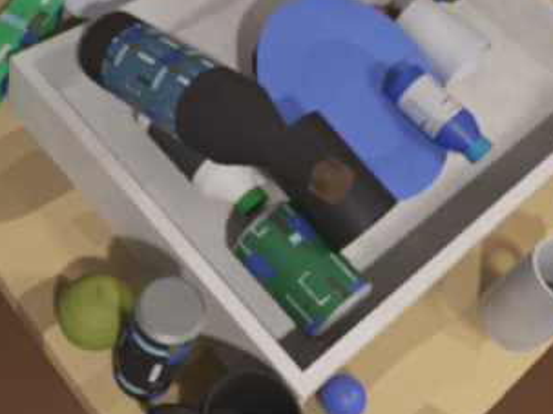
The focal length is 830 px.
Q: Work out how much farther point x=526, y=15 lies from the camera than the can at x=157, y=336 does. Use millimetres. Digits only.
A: 443
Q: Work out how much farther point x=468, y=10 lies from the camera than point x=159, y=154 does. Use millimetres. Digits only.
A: 250
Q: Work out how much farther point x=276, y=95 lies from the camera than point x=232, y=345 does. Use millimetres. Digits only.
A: 108
